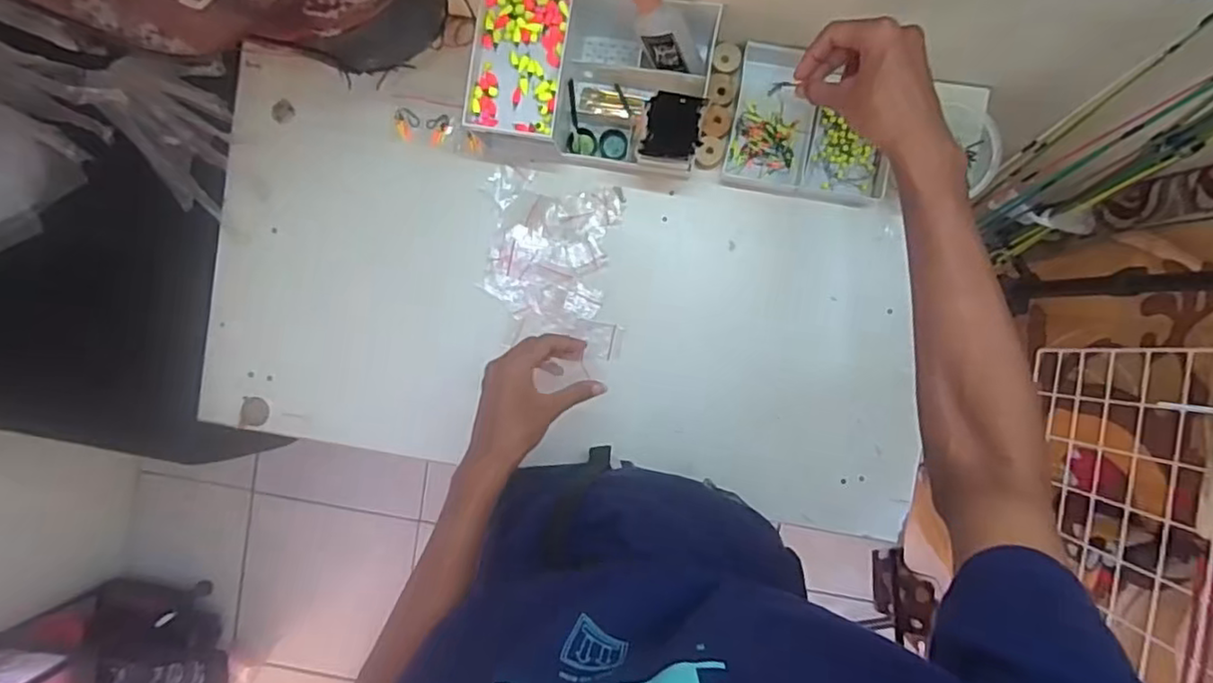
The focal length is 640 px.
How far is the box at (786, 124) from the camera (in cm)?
68.0
